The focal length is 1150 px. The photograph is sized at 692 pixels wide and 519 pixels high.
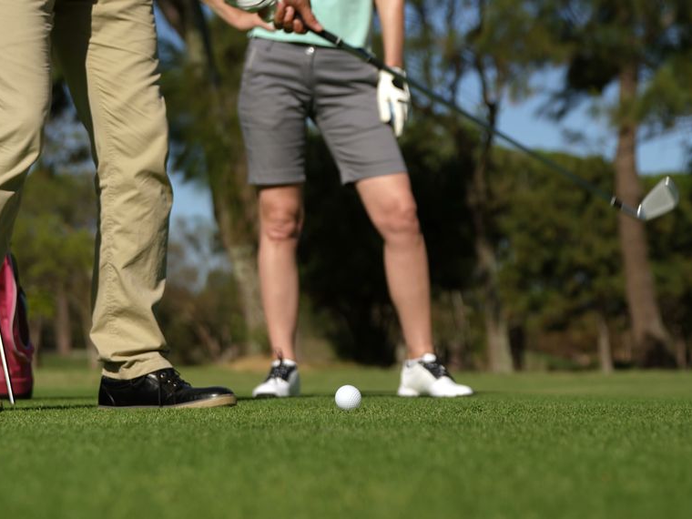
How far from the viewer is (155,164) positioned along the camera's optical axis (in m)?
3.58

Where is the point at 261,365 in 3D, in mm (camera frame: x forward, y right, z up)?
(12346, -905, -1139)

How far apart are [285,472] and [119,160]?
6.22 feet

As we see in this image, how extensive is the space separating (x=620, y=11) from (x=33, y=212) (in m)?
31.5

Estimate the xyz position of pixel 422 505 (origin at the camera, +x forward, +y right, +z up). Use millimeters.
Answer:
(1589, 104, -338)

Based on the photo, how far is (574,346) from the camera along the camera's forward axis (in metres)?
52.5

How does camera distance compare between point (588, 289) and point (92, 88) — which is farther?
point (588, 289)

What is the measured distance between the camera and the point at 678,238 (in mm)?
39568

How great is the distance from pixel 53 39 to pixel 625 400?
2523 mm

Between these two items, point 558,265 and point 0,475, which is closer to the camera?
point 0,475

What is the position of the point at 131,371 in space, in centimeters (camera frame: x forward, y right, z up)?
(350, -66, -34)

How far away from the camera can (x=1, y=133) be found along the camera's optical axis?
326cm

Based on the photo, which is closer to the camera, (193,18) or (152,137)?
(152,137)

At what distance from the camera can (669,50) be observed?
59.5ft

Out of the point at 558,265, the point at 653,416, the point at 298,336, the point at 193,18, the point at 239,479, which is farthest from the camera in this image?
the point at 558,265

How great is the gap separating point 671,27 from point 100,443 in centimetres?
1742

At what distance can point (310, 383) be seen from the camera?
822cm

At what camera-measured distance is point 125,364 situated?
11.5ft

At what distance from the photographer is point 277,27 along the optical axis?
4730 mm

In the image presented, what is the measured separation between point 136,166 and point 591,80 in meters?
17.0

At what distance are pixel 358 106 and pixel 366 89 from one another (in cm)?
8

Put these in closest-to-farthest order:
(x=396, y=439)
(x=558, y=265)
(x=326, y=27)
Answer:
(x=396, y=439) → (x=326, y=27) → (x=558, y=265)

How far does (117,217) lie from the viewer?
11.6 ft
